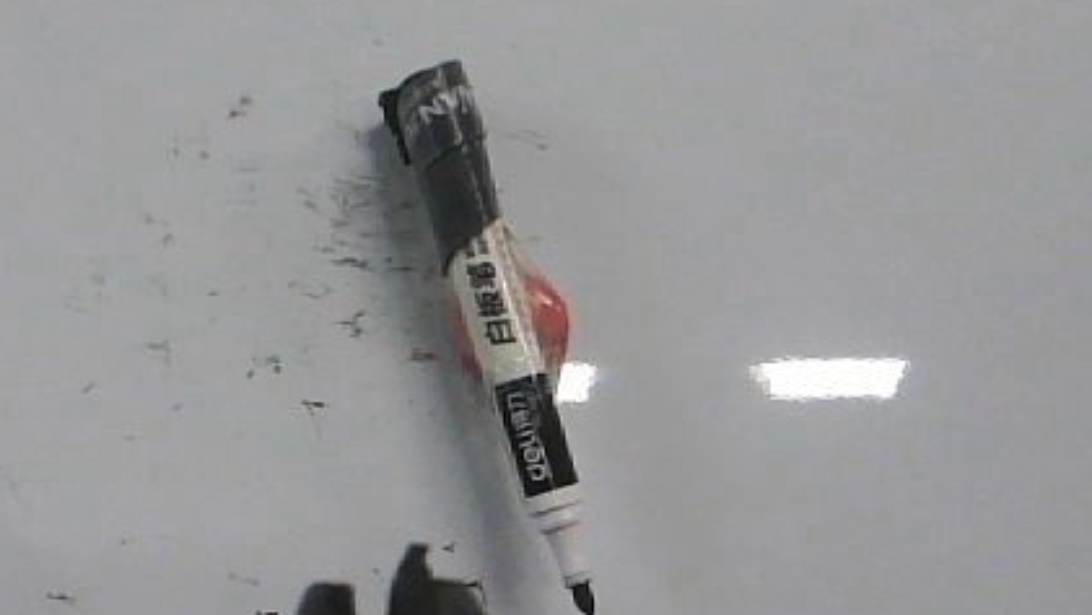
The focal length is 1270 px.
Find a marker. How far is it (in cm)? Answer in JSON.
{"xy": [434, 123], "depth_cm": 30.9}
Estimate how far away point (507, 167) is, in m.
0.34
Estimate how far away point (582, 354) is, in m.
0.33
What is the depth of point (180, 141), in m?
0.34
